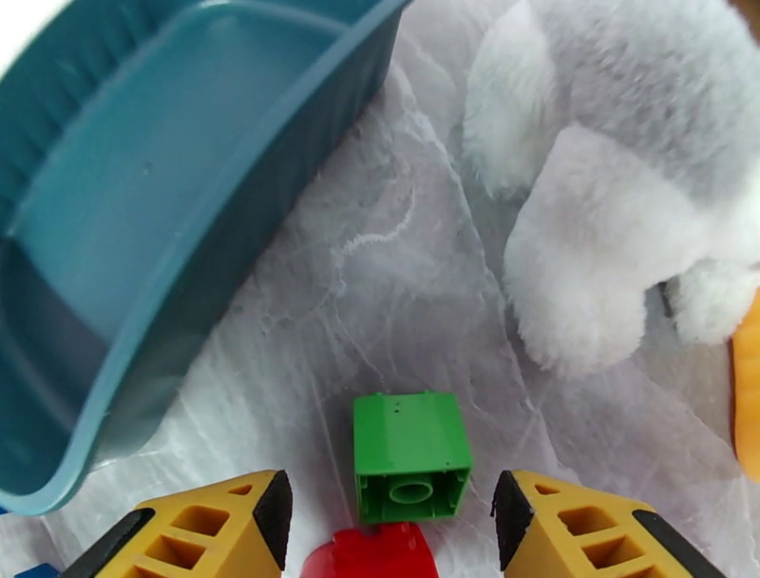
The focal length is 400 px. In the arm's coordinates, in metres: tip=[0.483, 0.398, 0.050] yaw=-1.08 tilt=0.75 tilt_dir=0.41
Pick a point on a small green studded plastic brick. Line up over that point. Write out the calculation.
Small green studded plastic brick: pixel (412, 458)
Going straight down, the gripper lands at: (394, 481)
Error right in the image: about 0.005 m
Error up in the image: about 0.007 m
Image right, in the arm's axes = (cos(yaw), sin(yaw)) = (cos(-1.08), sin(-1.08)) = (0.471, -0.882)
Image up, in the arm's axes = (-sin(yaw), cos(yaw)) = (0.882, 0.471)
Move = error right * image right + error up * image up = 0.005 * (0.471, -0.882) + 0.007 * (0.882, 0.471) = (0.009, -0.001) m
Goal = tip + move = (0.483, 0.398) + (0.009, -0.001) = (0.492, 0.397) m
Length of the move = sqrt(0.009^2 + (-0.001)^2) = 0.009 m
Already lined up (within 0.02 m)? 0.009 < 0.02, so yes
